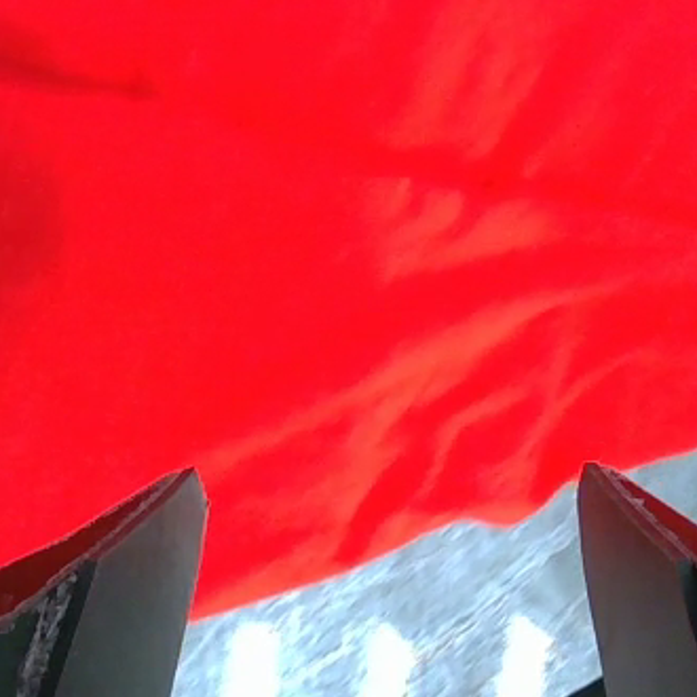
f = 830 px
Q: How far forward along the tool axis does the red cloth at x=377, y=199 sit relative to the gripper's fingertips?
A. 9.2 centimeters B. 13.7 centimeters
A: A
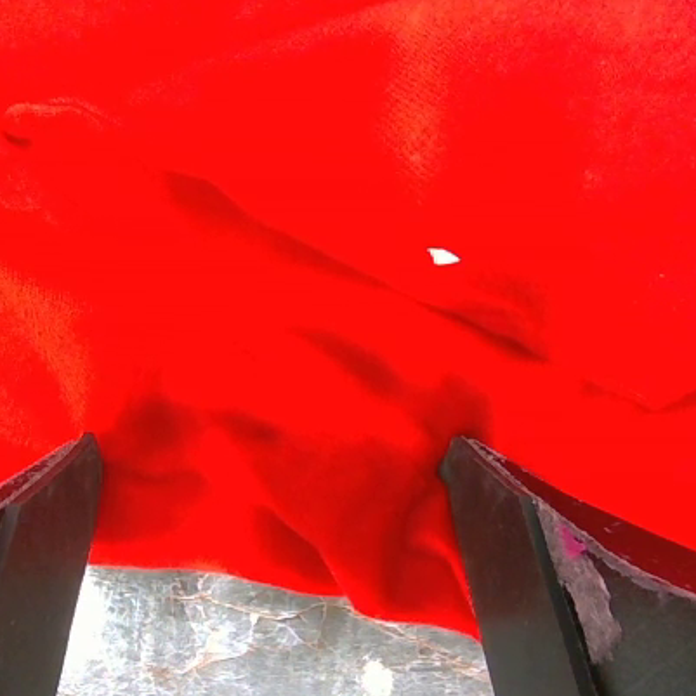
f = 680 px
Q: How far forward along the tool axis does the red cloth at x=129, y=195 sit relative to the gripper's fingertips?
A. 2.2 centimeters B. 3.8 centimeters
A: B
